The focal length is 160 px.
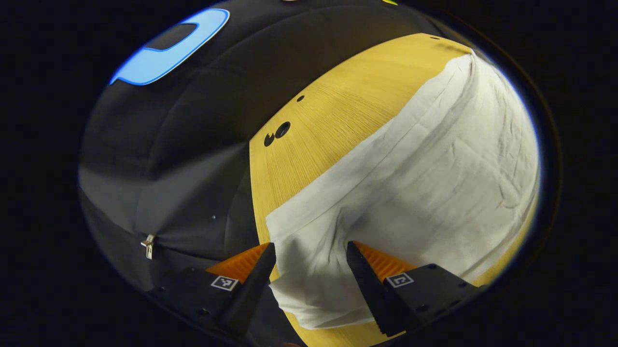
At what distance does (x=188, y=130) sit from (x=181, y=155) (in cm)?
9.7

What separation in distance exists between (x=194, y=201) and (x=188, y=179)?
0.279 ft

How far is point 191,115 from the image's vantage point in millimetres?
277

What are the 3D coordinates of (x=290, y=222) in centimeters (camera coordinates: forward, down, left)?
(20.4, 7.3, 2.6)

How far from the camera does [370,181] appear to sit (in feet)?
0.505

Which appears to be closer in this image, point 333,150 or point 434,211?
point 434,211

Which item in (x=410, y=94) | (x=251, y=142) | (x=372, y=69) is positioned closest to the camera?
(x=410, y=94)

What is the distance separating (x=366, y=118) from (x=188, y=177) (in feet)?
1.649

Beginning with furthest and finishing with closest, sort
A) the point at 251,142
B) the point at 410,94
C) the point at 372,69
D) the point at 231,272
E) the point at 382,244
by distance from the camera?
the point at 251,142 > the point at 372,69 > the point at 410,94 > the point at 382,244 > the point at 231,272

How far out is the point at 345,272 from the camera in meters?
0.123

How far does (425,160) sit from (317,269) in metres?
0.173

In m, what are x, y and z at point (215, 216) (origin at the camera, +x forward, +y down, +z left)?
(0.444, 0.154, 0.321)

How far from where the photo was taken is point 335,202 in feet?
0.562

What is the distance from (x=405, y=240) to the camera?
10.7cm

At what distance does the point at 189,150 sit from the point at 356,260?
19.09 inches

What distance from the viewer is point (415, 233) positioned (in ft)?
0.339

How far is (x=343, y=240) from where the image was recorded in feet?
0.485

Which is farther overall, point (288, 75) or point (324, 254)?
point (288, 75)

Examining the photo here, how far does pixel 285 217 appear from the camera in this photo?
215 millimetres

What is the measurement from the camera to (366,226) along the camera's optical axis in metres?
0.140

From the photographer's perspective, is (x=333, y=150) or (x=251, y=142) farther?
(x=251, y=142)

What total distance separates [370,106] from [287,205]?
217mm

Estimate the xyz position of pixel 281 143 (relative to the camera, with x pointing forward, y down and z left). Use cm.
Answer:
(33.0, -8.2, 6.0)
